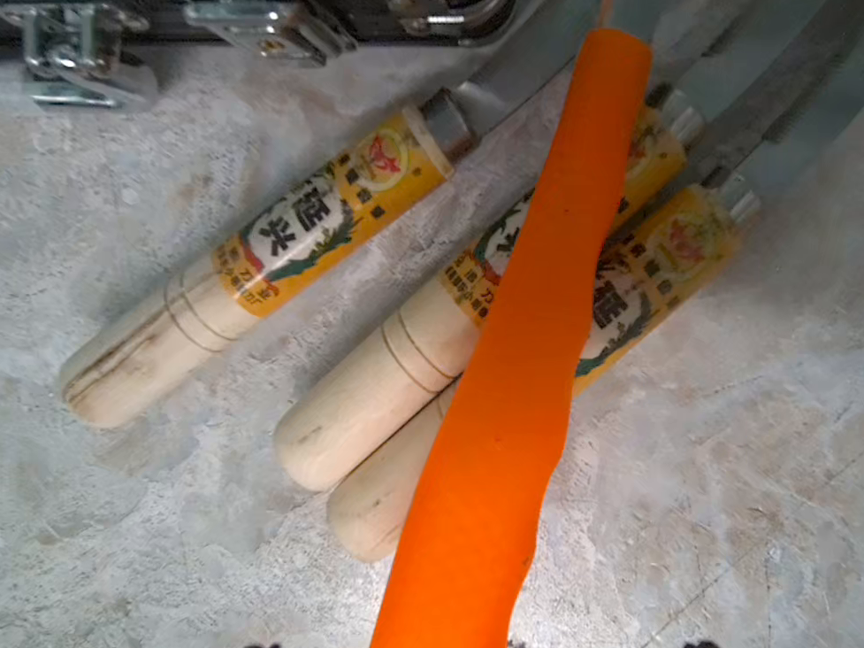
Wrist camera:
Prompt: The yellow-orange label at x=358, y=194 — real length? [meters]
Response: 0.066 meters

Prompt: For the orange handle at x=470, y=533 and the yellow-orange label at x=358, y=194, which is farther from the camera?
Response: the yellow-orange label

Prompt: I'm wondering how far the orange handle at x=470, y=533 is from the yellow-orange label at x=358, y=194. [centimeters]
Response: 8.3 centimeters

